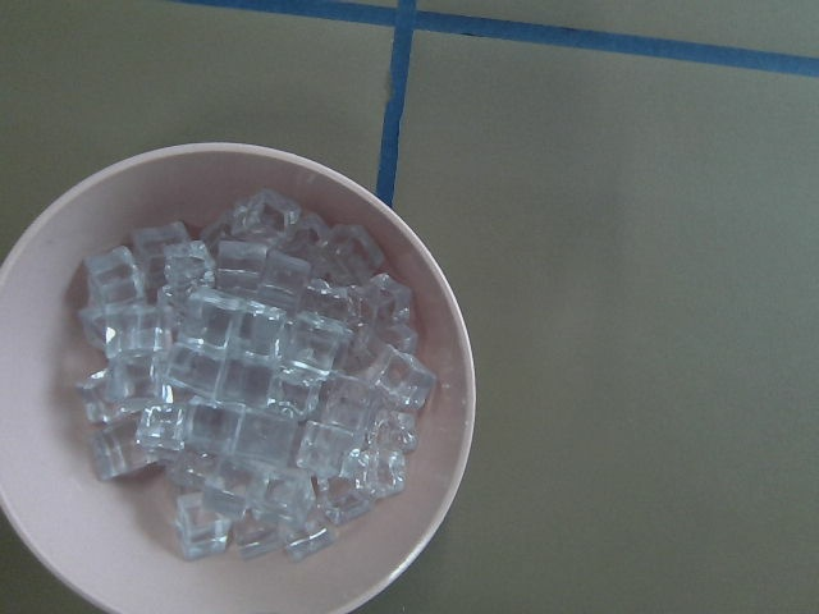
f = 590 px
Splitting the image down the middle and listing items per half, on which half's list, left or right, does the ice seen at (202, 530) appear? -> left
If this photo were rotated 90 degrees clockwise, would the pink bowl seen at (104, 536) end up nearer the bottom or top? -> top
After flipping this image so left swaps with right, is the ice seen at (202, 530) on the right or left? -> right
To move the pink bowl seen at (104, 536) farther from the frame's centre, would a right or left pan of the camera help? -> right
